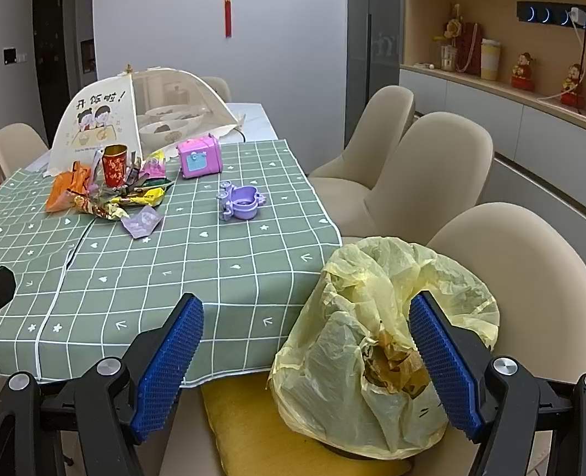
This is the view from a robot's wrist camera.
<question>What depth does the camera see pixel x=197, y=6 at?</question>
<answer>~181.2 cm</answer>
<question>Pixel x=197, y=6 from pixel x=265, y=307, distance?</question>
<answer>~220.0 cm</answer>
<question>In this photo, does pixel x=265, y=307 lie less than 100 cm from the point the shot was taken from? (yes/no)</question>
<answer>Yes</answer>
